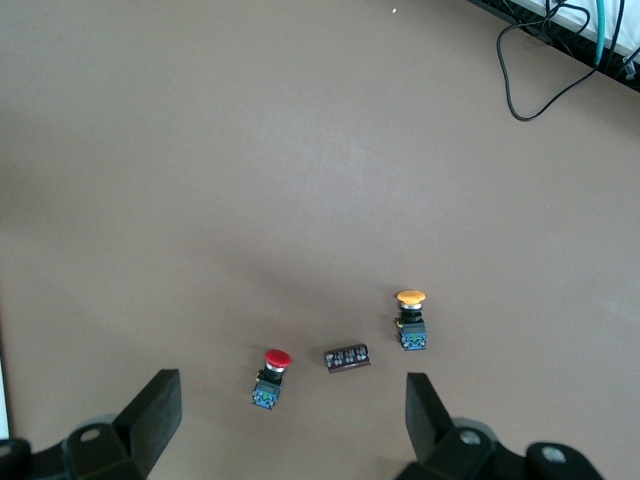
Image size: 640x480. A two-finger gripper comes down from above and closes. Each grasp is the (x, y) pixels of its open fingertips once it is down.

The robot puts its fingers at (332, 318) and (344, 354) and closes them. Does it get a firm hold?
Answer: No

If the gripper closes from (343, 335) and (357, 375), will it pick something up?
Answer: Yes

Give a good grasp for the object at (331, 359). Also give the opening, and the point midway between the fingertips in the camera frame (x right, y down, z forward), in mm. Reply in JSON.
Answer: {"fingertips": [[343, 340], [351, 371]], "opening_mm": 49, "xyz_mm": [37, 168, 570]}

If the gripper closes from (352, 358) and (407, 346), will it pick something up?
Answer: No

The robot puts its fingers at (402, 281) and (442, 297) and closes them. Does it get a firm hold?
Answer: No

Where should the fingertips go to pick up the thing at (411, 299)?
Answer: [[388, 319], [427, 317]]

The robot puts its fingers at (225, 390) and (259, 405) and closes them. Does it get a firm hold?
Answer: No

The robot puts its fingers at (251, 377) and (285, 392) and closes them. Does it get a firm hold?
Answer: Yes

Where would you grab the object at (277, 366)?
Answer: [[252, 369], [289, 382]]

